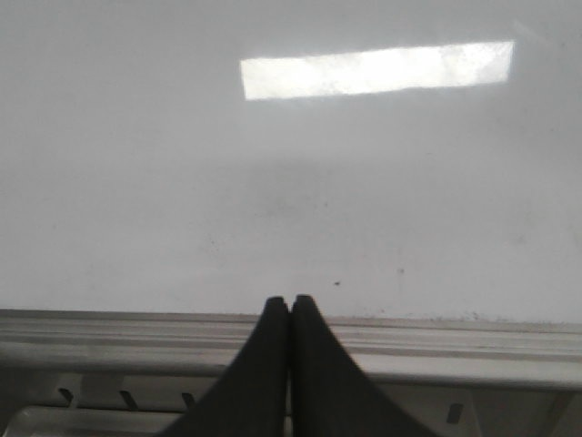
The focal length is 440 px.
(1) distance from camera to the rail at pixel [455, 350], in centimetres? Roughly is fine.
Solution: I'd estimate 17 centimetres.
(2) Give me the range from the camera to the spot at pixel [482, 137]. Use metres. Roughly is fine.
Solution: Approximately 0.18 metres.
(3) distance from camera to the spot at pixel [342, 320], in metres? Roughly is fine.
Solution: Depth: 0.18 metres.
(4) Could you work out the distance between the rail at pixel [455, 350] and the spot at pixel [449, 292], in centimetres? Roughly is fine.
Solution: Somewhere around 2 centimetres.
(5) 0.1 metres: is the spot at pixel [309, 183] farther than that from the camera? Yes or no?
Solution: Yes.
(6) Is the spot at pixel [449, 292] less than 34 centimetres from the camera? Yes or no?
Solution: Yes.
